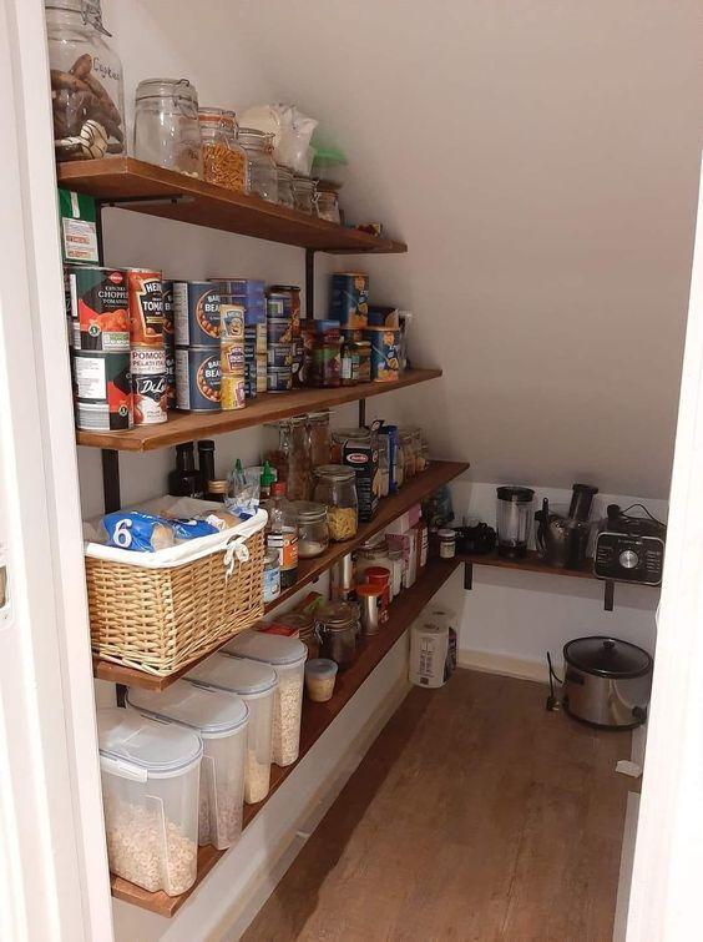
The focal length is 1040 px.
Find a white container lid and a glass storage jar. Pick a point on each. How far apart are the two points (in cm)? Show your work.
White container lid: pixel (192, 708), depth ≈ 168.9 cm
Glass storage jar: pixel (168, 125), depth ≈ 151.3 cm
Gap in the image plane ≈ 88.6 cm
Depth gap = 168.9 − 151.3 = 17.6 cm
Total distance = √(gap in the image plane² + depth gap²) = √(88.6² + 17.6²) = 90.3 cm
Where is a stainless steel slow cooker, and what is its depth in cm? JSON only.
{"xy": [606, 681], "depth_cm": 280.3}
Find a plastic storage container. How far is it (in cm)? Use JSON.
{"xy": [150, 800], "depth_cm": 155.4}
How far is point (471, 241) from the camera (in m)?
2.19
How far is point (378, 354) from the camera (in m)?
2.29
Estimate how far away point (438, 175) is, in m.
2.06
